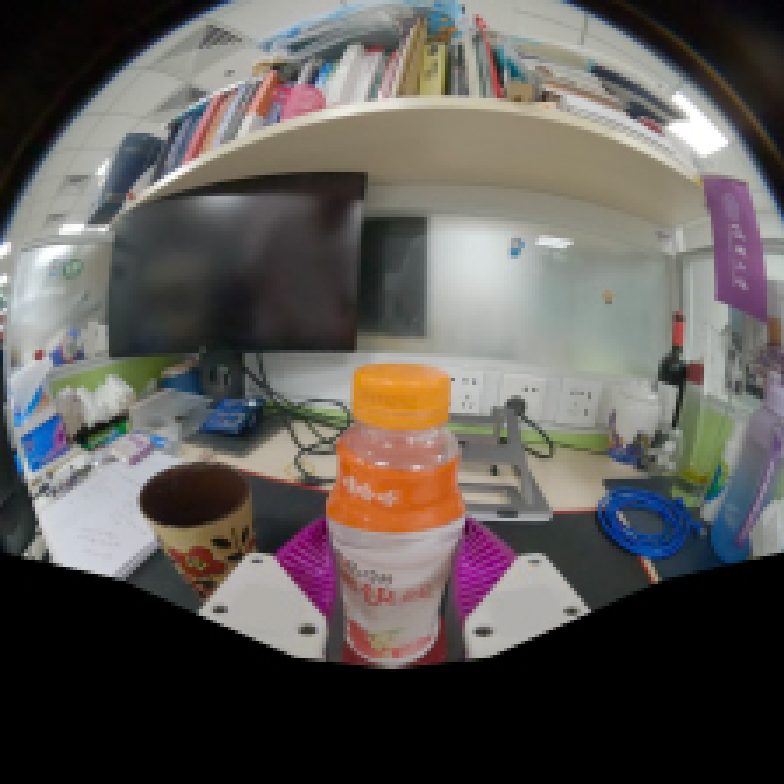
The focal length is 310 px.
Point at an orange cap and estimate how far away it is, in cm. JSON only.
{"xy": [386, 397], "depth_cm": 9.3}
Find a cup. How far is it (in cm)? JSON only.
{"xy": [201, 516], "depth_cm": 20.5}
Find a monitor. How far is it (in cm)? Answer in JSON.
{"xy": [260, 264], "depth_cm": 45.0}
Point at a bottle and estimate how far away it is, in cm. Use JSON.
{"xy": [397, 509], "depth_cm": 9.6}
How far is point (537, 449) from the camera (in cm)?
49.5
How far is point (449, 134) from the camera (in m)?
0.289
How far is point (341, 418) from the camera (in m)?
0.577
